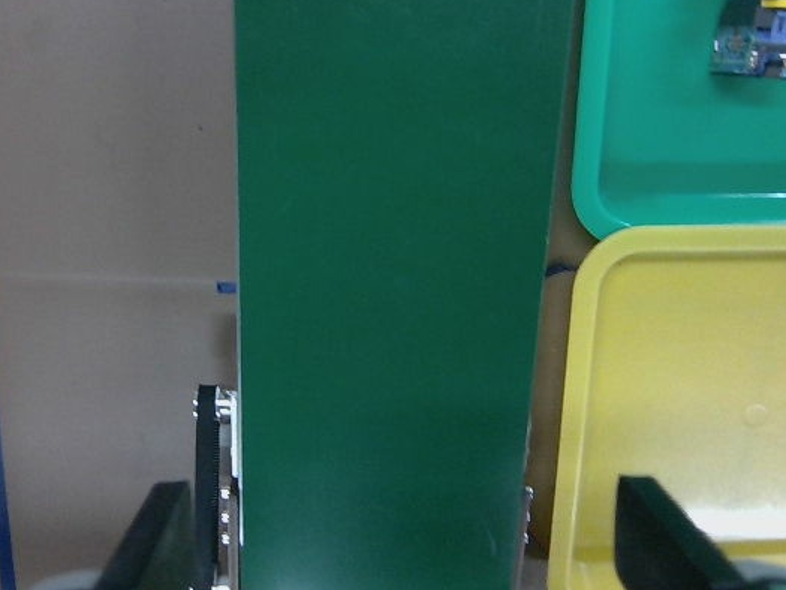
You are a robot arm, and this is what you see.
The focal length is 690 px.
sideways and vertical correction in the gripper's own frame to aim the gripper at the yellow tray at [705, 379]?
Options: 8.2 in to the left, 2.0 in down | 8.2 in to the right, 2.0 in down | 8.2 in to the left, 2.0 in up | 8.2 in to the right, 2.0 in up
8.2 in to the right, 2.0 in down
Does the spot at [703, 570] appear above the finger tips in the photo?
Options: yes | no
no
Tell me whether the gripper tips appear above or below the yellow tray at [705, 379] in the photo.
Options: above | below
below
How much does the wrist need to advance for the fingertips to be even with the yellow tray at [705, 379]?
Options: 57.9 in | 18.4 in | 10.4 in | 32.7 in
10.4 in
